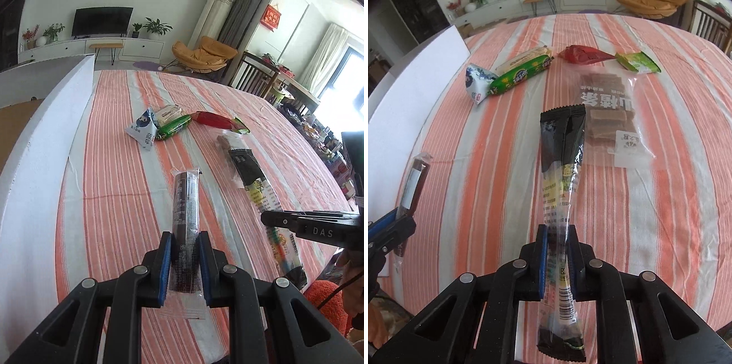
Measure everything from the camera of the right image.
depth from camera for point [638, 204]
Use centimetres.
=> approximately 13.3 cm
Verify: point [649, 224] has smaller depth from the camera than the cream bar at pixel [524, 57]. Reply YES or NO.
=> YES
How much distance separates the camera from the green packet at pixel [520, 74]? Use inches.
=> approximately 7.7 in
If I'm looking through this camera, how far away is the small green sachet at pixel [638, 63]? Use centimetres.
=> approximately 18.4 cm
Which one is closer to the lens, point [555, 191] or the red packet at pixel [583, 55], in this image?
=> point [555, 191]
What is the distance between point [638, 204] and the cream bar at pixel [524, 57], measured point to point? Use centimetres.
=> approximately 25.3 cm
